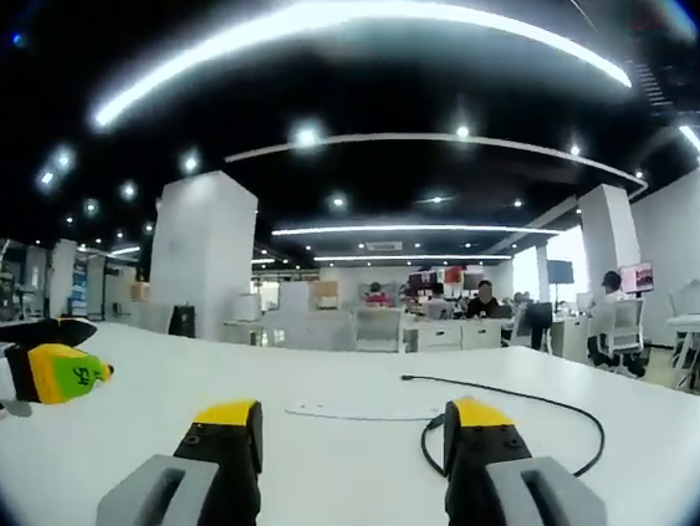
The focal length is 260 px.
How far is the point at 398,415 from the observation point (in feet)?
1.26

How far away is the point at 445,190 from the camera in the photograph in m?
4.07

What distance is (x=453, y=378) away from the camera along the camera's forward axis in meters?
0.58

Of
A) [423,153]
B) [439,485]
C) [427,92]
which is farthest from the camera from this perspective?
[423,153]

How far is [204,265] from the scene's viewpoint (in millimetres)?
2505

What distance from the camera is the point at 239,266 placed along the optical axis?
3.15m

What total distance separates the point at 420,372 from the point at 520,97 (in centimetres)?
279.2

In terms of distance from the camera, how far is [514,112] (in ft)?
6.87

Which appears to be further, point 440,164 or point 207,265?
point 440,164

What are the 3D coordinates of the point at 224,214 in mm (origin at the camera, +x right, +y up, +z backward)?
(-1476, 583, -2815)

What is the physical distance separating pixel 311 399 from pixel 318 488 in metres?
0.28

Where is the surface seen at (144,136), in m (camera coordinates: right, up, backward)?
(-2.632, 1.676, -2.311)

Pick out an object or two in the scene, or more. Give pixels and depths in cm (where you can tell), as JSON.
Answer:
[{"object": "black data cable", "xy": [534, 398]}, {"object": "flat white port strip", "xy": [361, 412], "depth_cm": 40.6}, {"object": "white desk", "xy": [644, 439]}]

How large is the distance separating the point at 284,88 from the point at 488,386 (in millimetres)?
2734

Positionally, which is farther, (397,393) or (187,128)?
(187,128)

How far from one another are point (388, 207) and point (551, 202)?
10.769 feet

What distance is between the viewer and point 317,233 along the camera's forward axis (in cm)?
517.1

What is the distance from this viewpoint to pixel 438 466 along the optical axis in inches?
8.44
